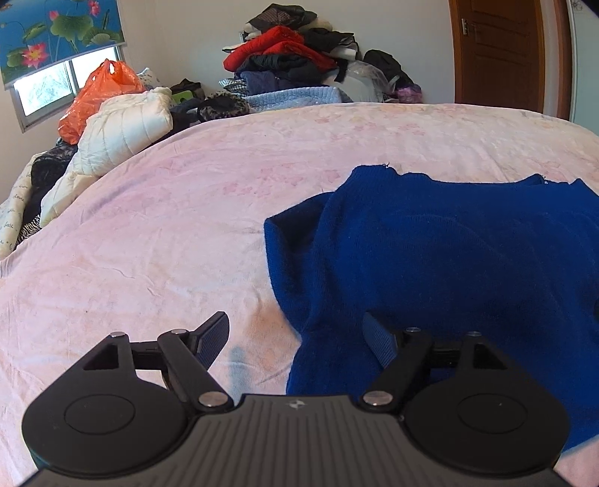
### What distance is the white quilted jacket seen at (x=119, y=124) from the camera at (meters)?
Its depth is about 0.553 m.

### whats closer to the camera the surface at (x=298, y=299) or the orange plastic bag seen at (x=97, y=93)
It looks like the surface at (x=298, y=299) is nearer.

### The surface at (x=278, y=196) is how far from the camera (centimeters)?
It's 28.8 cm away.

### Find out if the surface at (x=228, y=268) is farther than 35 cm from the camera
No.

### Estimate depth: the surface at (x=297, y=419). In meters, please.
I'd say 0.053 m.

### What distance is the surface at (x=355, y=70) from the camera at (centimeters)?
147.3 cm from the camera.

